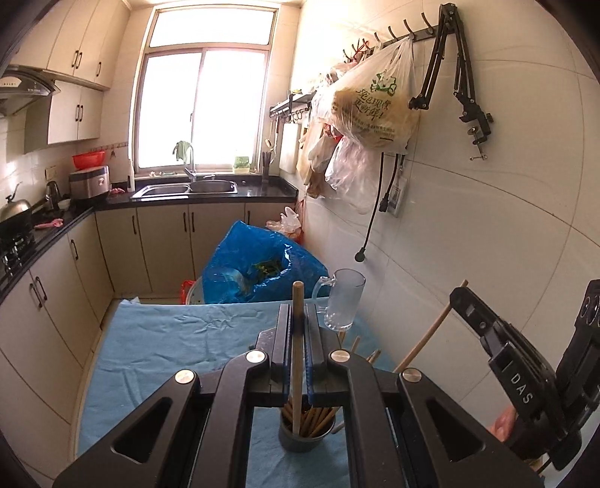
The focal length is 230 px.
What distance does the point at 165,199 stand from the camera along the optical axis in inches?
49.02

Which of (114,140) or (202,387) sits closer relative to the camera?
(202,387)

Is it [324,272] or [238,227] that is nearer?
[238,227]

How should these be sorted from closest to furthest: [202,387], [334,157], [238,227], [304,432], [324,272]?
[202,387] < [304,432] < [334,157] < [238,227] < [324,272]

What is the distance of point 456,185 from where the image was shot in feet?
1.366

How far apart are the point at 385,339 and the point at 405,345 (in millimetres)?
95

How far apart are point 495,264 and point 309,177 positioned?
86.2 centimetres

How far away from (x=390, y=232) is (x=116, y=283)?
72.71 inches

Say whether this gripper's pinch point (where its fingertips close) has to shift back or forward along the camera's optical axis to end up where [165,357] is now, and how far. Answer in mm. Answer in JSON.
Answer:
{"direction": "forward", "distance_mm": 280}

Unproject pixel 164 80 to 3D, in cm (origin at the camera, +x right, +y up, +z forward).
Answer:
(-115.2, 147.0, 131.4)

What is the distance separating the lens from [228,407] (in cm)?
5.1

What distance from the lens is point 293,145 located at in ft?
4.780

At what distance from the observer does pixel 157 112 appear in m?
1.443

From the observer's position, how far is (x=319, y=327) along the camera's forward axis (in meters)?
0.097

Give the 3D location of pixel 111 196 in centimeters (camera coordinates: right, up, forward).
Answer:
(-138.6, 40.9, 126.1)

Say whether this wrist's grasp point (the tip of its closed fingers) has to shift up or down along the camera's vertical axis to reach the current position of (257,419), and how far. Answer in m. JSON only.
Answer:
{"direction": "down", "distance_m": 0.272}

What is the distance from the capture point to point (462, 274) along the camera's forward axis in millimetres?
418

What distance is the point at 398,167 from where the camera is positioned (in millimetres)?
594

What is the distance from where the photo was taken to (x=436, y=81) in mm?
383

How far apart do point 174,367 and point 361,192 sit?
71.0 centimetres

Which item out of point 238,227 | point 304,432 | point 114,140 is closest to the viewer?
point 304,432

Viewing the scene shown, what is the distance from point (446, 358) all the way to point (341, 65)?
973 mm

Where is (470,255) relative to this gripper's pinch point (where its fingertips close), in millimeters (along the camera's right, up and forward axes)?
(373, 26, 265)

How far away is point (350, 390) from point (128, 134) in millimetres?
2171

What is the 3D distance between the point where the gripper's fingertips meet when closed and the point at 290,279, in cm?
59.7

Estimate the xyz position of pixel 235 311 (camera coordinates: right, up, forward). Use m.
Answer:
(-0.169, -0.162, 0.592)

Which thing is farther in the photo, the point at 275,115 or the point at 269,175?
the point at 269,175
